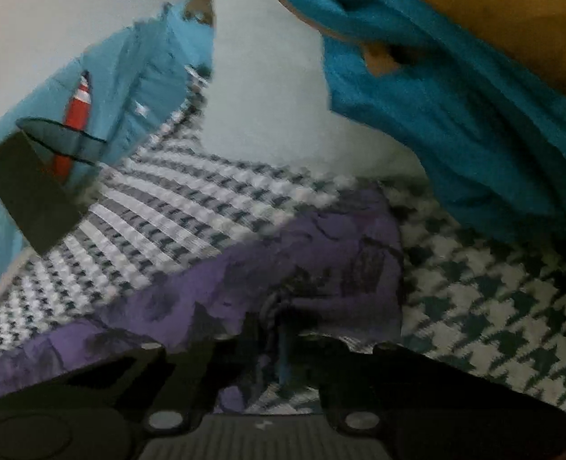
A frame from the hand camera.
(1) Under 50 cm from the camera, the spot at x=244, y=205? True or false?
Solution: True.
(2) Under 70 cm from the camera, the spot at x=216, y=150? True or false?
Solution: True.
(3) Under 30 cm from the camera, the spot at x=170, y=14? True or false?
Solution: False.
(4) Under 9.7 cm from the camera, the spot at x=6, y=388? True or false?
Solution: False.
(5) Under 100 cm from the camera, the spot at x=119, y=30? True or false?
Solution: True.
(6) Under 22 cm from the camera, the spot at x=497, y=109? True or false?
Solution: True.
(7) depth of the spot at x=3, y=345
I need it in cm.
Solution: The depth is 24.4 cm.
